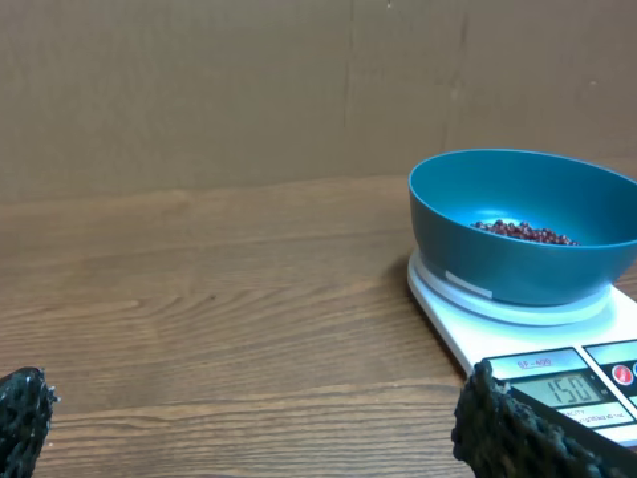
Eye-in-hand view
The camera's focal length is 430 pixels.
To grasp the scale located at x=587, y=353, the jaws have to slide right.
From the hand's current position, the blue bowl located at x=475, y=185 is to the right.
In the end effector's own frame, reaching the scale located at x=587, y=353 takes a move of 22.0 cm right, 12.3 cm down and 15.4 cm forward.
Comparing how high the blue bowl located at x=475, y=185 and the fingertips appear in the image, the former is higher.
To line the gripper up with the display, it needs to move 18.8 cm right.
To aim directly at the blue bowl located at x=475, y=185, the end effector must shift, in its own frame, down.
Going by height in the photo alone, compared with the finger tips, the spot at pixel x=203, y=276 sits higher.
